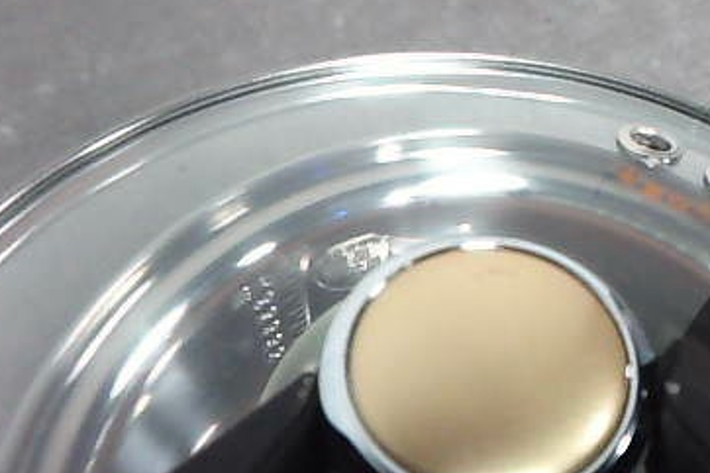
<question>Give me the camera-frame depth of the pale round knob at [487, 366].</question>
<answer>around 110 millimetres</answer>
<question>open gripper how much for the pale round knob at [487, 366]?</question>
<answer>around 35 millimetres</answer>
